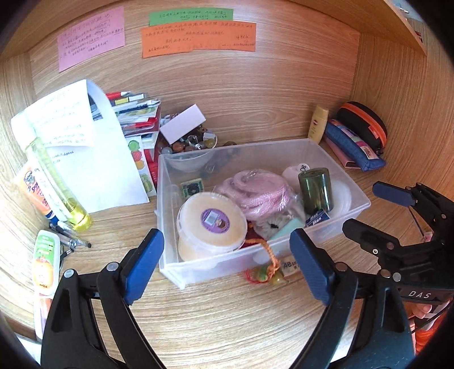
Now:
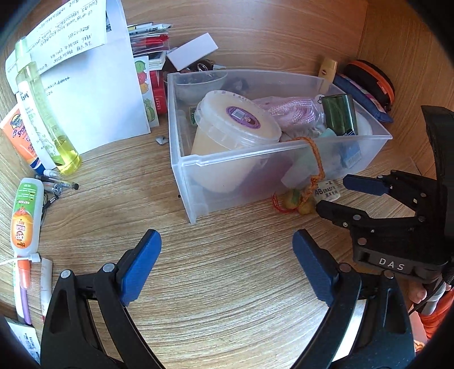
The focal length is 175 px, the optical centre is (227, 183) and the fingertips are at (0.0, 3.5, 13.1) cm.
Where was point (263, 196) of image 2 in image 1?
[238, 270]
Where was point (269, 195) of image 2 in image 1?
[243, 269]
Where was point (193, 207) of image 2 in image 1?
[181, 281]
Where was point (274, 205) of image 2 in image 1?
[246, 277]
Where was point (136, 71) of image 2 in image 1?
[130, 152]
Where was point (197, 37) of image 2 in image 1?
[186, 109]
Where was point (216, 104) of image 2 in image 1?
[192, 213]
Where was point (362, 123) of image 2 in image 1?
[342, 193]
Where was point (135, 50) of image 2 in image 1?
[127, 132]
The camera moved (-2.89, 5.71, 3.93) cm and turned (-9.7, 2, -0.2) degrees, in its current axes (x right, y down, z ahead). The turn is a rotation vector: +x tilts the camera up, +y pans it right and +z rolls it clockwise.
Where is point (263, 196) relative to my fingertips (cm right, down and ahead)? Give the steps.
Match in image 1: (238, 270)
Lens distortion: too large to triangulate
Depth ≈ 16.2 cm
Right of the camera = (x − centre x) × depth / focal length = (263 − 227) × 16.2 / 175 = 3.3 cm
Down from the camera = (y − centre y) × depth / focal length = (196 − 183) × 16.2 / 175 = 1.2 cm
Offset = (right, down, depth) − fingertips = (3.3, 1.2, 16.2) − (0.0, 3.5, 13.1) = (3.3, -2.3, 3.1) cm
Between the fingers? no
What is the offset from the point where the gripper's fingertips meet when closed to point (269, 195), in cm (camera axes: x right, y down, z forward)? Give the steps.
Match in image 1: (243, 269)
Lens distortion: too large to triangulate
Depth ≈ 16.2 cm
Right of the camera = (x − centre x) × depth / focal length = (269 − 227) × 16.2 / 175 = 3.9 cm
Down from the camera = (y − centre y) × depth / focal length = (195 − 183) × 16.2 / 175 = 1.1 cm
Offset = (right, down, depth) − fingertips = (3.9, 1.1, 16.2) − (0.0, 3.5, 13.1) = (3.9, -2.4, 3.1) cm
Between the fingers? no
